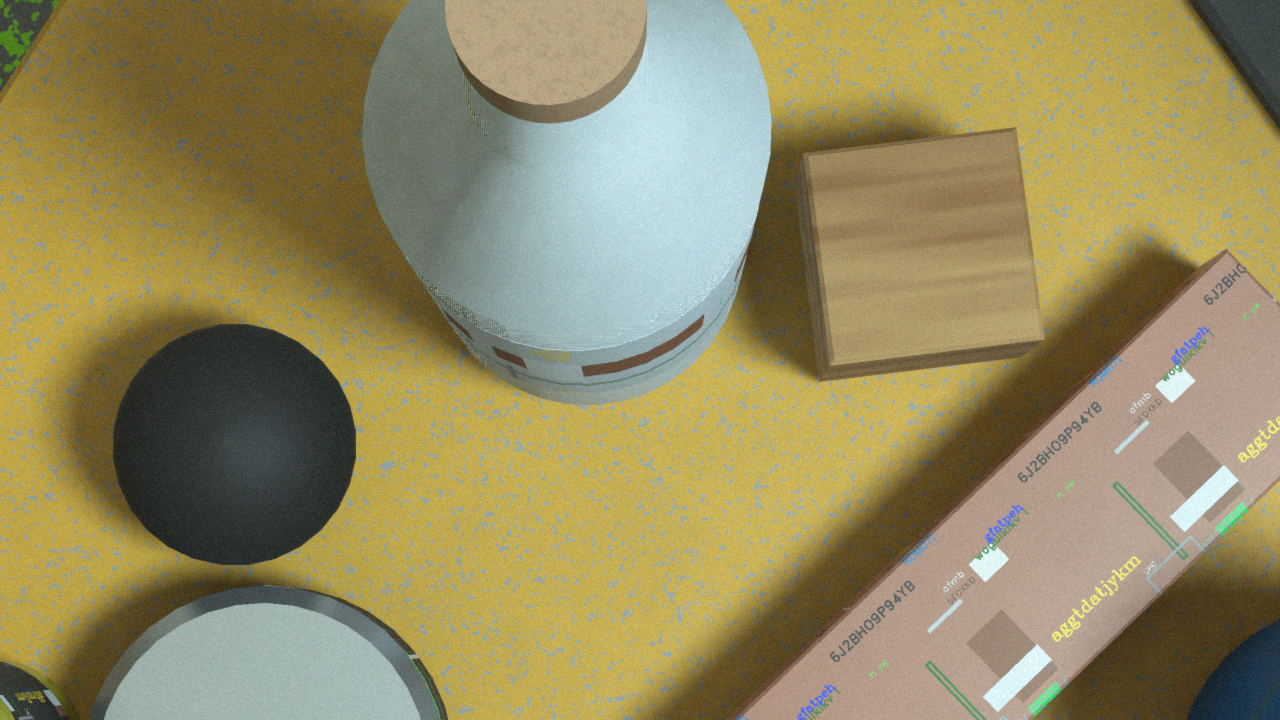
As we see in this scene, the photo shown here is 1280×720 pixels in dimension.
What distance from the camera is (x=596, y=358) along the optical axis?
628mm

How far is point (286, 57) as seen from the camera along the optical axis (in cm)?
76.4

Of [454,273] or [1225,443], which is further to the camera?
[1225,443]

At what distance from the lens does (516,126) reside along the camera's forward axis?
1.600 ft

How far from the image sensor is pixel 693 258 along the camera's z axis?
0.564m

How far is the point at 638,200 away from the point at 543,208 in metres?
0.017

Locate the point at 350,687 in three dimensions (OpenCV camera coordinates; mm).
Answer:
(-67, 76, 716)

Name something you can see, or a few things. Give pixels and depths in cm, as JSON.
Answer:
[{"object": "cube", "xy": [918, 254], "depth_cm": 71.0}]

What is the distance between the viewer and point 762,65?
2.505 feet

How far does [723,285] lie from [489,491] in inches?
5.79

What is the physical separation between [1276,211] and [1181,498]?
8.6cm

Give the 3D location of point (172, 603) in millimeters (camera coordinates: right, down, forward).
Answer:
(-114, 59, 753)

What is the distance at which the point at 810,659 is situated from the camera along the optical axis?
71.4cm

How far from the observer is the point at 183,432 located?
27.57 inches

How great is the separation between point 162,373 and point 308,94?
91 millimetres

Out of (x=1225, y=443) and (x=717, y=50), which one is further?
(x=1225, y=443)

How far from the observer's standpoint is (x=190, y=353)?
71.1 cm

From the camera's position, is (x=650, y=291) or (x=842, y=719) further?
(x=842, y=719)
